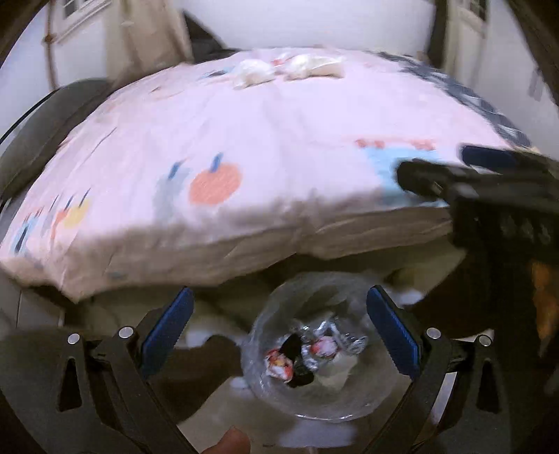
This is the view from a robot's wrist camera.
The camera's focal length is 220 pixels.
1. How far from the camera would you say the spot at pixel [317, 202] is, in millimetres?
Somewhere near 161 mm.
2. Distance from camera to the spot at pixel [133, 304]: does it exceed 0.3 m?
yes
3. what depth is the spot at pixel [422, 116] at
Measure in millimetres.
The camera is 260 mm from the spot at pixel [422, 116].
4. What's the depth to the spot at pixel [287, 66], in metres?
Estimated at 0.338 m.
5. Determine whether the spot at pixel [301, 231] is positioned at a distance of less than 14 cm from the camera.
no
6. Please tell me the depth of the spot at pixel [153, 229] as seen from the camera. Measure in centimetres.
Depth: 15.6 cm.
